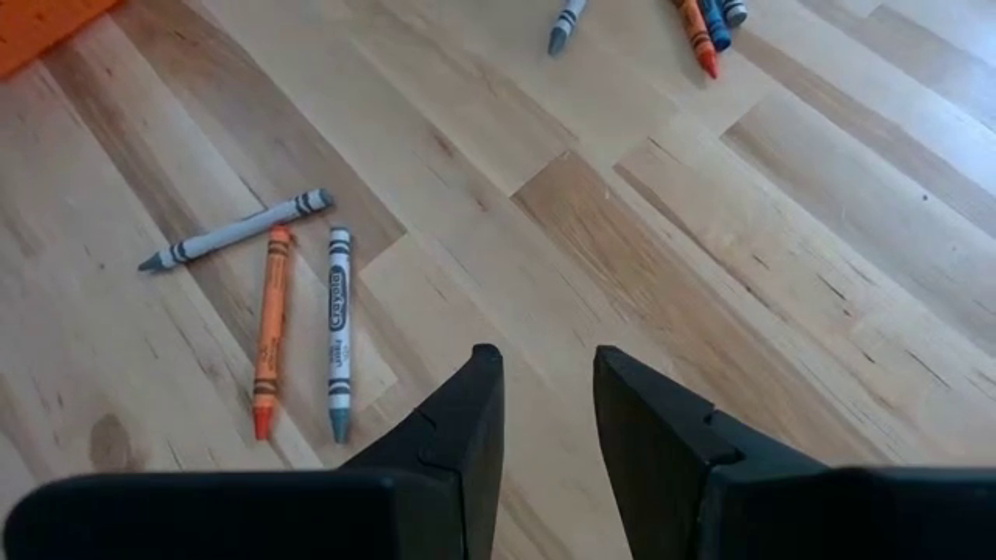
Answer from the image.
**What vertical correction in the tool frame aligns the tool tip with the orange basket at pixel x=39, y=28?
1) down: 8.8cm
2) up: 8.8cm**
2)

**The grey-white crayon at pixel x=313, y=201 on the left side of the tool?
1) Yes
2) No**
1)

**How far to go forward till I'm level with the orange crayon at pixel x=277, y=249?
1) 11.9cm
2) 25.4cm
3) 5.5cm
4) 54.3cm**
1)

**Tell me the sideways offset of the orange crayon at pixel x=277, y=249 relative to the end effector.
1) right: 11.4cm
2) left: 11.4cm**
2)

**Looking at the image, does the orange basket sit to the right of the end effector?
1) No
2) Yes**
1)

